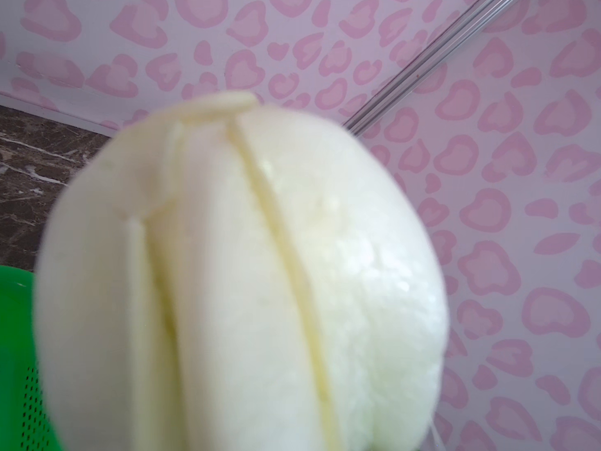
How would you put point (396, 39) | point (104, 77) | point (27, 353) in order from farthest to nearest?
point (396, 39)
point (104, 77)
point (27, 353)

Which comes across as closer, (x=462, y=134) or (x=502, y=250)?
(x=502, y=250)

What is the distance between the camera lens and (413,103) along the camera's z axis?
0.608m

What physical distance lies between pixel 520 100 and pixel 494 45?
0.358 ft

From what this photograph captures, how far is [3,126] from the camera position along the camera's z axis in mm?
326

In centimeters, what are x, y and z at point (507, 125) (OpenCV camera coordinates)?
(34.7, -15.8, 50.8)

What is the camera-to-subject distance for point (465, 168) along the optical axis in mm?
542

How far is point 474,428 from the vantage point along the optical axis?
501mm

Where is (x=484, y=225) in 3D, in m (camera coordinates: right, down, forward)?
(0.316, 0.000, 0.517)

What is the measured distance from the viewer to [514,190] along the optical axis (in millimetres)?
496

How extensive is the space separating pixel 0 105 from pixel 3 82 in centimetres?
4.0

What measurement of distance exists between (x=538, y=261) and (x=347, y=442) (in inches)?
21.09

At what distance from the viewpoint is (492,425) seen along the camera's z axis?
487mm

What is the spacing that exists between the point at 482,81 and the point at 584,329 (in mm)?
398

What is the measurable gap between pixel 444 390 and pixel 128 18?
29.77 inches

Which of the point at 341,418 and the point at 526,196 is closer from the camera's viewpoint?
the point at 341,418

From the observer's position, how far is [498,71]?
1.705 ft

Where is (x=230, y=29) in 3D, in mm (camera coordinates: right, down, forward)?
(-109, -278, 409)

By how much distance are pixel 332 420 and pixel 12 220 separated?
422 millimetres

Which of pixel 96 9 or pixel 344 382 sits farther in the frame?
pixel 96 9

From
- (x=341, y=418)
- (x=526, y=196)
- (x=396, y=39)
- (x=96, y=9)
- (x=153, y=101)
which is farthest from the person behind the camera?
(x=396, y=39)

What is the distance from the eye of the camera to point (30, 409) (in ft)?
0.778

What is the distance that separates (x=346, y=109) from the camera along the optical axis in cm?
64.0
